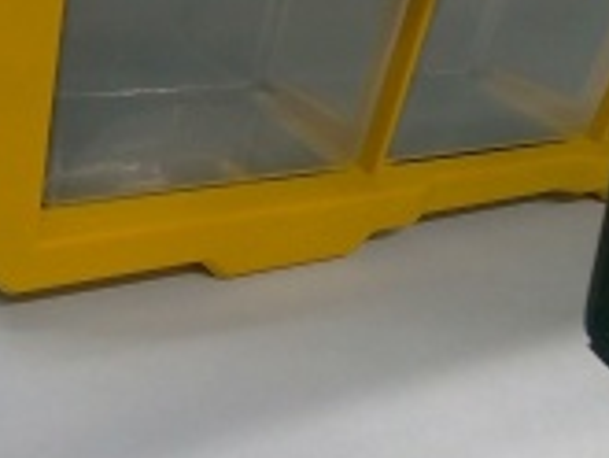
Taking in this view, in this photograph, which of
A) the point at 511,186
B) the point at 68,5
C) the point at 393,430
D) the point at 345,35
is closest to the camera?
the point at 68,5

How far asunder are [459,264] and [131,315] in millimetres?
122

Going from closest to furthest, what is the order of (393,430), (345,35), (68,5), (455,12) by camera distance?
(68,5) → (393,430) → (345,35) → (455,12)

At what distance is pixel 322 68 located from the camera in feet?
0.801

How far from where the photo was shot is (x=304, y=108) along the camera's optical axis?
0.820 feet

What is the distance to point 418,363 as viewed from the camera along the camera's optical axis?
0.238m

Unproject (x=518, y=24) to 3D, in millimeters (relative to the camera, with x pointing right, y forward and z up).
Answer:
(71, 290, 71)

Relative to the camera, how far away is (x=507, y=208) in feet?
1.109

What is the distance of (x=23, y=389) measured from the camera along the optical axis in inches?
7.32

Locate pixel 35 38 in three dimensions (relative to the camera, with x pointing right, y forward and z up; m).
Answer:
(-0.058, 0.166, 0.041)

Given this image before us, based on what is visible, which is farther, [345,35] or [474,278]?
[474,278]

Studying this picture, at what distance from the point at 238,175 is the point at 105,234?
53mm

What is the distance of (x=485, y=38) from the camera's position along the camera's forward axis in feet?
0.933

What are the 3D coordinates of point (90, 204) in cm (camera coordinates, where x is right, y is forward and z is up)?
(-5.8, 21.4, 0.6)

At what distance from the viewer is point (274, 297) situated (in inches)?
9.68

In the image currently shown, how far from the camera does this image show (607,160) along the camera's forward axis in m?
0.348

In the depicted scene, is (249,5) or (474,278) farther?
(474,278)

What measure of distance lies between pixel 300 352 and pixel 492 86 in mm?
132

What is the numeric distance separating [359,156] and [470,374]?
0.076 meters

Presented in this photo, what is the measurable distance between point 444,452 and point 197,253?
0.081m

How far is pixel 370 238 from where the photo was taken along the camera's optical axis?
11.43 inches

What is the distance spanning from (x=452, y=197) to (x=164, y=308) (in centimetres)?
12.3

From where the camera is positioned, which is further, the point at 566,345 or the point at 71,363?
the point at 566,345
